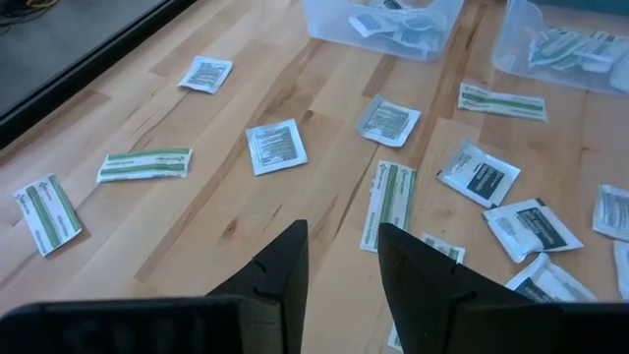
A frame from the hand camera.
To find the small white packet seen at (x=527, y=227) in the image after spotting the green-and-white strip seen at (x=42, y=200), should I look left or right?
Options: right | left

right

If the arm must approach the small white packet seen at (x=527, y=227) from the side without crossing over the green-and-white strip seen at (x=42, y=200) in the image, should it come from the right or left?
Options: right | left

right

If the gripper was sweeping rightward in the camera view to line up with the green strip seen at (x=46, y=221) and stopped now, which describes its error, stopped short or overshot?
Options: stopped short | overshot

overshot

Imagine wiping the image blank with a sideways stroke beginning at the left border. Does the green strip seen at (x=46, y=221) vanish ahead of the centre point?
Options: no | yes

yes

